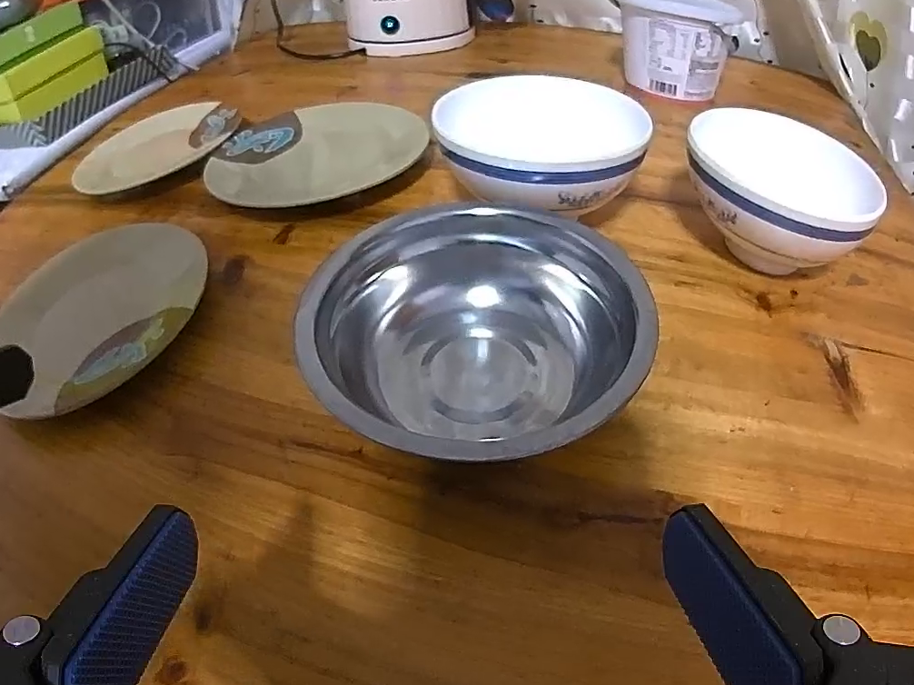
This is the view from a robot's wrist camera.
(1) The steel bowl near <473, 322> — how wide is it in reality (mm)? Leave out the unit.
Solution: 128
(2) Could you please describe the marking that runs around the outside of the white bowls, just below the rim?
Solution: A dark blue band
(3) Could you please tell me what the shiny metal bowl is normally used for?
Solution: Holding or mixing food
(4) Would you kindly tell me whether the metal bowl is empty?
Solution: Yes, the metal bowl is empty.
